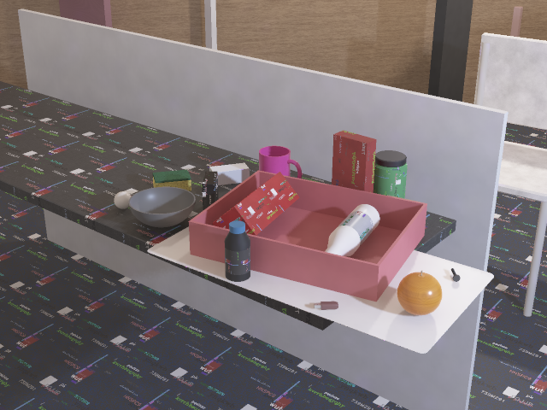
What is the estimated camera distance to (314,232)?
5.578 ft

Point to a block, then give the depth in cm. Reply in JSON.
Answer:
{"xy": [231, 173], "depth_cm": 193.3}

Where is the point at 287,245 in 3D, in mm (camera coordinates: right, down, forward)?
(27, 76, 1496)

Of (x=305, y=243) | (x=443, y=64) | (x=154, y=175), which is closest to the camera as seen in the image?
(x=305, y=243)

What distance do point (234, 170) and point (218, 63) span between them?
501mm

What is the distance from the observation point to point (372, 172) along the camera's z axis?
1.734 meters

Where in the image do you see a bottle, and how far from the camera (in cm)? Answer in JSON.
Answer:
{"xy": [353, 231], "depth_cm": 158.6}

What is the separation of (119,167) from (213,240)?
0.564 metres

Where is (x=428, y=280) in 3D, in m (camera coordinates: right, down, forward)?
(0.271, 0.132, 1.386)

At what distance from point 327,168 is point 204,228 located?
0.684 meters

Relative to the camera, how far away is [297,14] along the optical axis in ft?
13.989

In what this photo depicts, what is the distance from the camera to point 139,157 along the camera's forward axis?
2.102 m

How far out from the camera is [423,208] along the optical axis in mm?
1644

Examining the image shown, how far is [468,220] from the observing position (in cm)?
194.9

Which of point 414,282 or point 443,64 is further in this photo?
point 443,64

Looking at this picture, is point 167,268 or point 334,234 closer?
point 334,234

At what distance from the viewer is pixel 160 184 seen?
6.149ft

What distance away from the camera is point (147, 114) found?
2.579 metres

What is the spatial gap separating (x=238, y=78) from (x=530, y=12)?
2.845 metres
